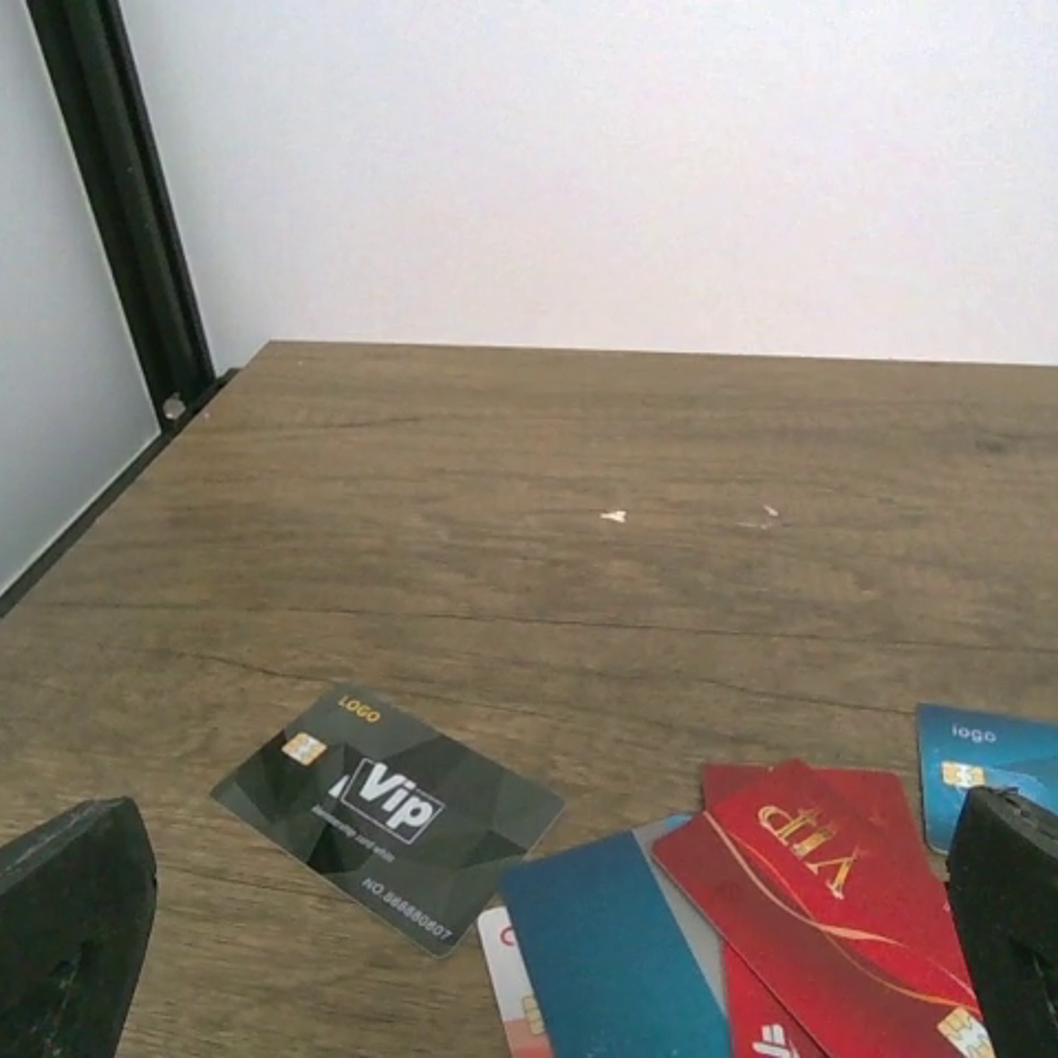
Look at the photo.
If a laser dot intended for the black Vip card at column 386, row 805 fell on the blue VIP card at column 620, row 953, would the dot be off to the left or right of where it should be?
=> right
Hauling the blue VIP card at column 620, row 953 over to the black Vip card at column 386, row 805, which side of the blue VIP card at column 620, row 953 is the leading side, left or right?
=> left
